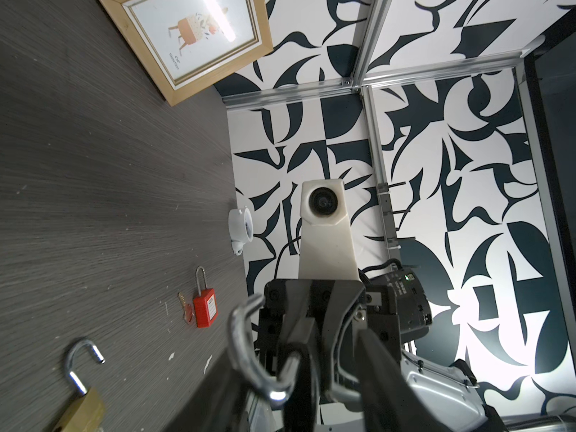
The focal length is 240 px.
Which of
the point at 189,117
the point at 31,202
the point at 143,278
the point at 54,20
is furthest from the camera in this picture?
the point at 189,117

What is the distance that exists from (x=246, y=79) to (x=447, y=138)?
2.099ft

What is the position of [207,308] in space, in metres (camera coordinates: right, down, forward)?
(-0.127, 0.137, 0.398)

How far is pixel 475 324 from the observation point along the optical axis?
0.706 metres

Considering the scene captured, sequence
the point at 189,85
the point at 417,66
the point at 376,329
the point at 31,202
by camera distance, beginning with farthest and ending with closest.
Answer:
1. the point at 417,66
2. the point at 189,85
3. the point at 31,202
4. the point at 376,329

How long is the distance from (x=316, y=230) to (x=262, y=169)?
61.7 cm

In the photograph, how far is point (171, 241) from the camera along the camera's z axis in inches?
14.00

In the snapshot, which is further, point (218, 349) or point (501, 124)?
point (501, 124)

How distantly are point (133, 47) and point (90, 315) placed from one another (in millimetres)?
288

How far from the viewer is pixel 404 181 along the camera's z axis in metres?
0.734

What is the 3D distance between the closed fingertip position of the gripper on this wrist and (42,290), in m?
0.203

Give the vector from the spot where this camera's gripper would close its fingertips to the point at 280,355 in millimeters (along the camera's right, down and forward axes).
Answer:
(-7, 0, -6)

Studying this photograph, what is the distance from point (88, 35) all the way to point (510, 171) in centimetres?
100.5

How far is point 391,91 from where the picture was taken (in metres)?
0.745

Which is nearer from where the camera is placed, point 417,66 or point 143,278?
point 143,278

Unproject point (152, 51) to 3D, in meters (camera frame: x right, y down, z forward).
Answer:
(-0.176, -0.201, 0.318)

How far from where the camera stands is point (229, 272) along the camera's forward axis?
572 millimetres

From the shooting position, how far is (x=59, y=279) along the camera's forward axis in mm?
199

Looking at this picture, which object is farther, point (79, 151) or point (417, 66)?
point (417, 66)

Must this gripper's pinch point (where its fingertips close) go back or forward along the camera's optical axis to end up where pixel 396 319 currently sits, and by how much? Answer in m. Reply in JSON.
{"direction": "forward", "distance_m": 0.071}

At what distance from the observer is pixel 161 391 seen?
0.298 meters

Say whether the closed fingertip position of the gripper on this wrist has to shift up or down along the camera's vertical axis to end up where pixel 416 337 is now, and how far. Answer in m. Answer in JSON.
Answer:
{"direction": "down", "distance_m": 0.061}

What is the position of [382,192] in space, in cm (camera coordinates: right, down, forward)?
(29.0, -6.7, 72.1)

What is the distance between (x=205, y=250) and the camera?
46.2 centimetres

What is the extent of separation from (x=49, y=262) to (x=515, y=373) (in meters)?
1.069

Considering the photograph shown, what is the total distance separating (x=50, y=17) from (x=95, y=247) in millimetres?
190

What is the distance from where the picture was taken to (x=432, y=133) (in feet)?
2.399
